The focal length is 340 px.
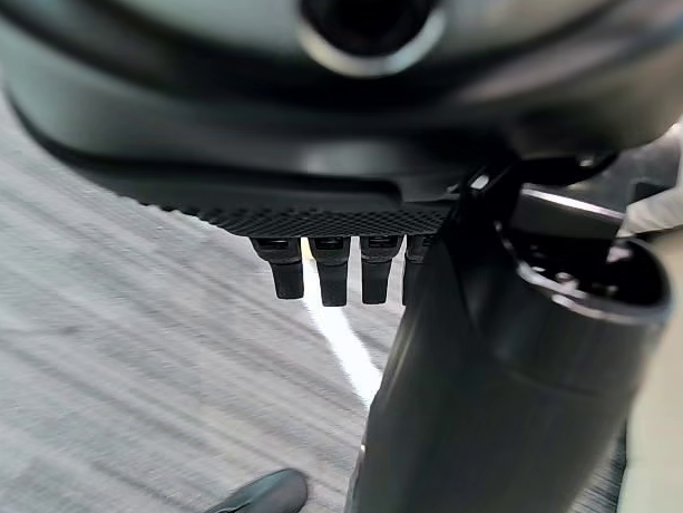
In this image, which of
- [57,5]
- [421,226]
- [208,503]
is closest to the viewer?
[57,5]

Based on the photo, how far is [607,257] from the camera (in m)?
0.062

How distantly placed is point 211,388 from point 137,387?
0.378ft

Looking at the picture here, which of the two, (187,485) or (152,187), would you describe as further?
(187,485)

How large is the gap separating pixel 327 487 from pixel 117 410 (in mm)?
359

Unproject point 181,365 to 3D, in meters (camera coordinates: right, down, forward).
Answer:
(-0.269, 0.183, 0.578)

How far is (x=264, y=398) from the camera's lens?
0.573m

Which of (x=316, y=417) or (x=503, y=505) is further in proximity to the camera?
(x=316, y=417)

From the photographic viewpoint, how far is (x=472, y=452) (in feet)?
0.226

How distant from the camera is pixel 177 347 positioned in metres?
0.586

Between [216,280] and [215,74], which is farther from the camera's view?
[216,280]

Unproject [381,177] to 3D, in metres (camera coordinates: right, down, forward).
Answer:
(0.008, -0.015, 0.064)

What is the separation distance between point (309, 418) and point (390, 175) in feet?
1.930

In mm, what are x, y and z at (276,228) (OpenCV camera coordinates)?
(-19, -8, 100)

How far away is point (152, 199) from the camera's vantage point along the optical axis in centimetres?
7.3

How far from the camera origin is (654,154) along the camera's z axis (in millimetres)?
60

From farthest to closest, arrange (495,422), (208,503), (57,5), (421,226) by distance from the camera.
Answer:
(208,503)
(421,226)
(495,422)
(57,5)

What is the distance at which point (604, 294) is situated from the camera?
0.059 meters

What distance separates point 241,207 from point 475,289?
53 mm

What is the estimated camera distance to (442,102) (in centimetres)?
4.9

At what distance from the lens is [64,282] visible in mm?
608

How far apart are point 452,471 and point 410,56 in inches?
3.22

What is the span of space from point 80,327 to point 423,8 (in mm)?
721
